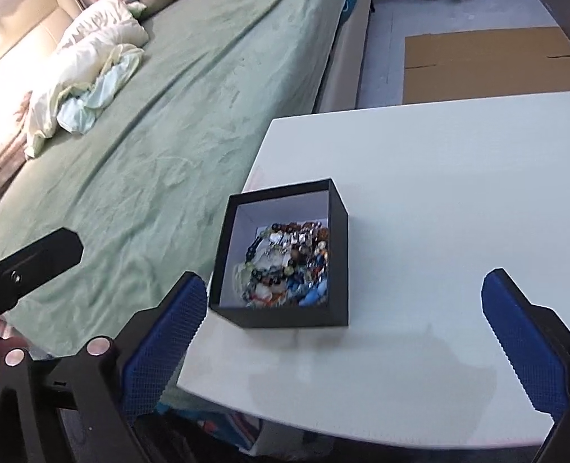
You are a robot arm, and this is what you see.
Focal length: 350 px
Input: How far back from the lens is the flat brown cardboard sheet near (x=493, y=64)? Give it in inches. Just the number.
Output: 36.9
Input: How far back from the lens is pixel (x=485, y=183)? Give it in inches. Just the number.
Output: 11.4
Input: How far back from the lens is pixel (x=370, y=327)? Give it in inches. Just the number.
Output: 10.8
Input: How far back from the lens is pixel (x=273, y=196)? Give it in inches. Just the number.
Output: 12.9
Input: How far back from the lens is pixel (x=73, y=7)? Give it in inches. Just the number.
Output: 69.1
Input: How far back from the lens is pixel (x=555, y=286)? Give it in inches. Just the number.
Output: 8.4
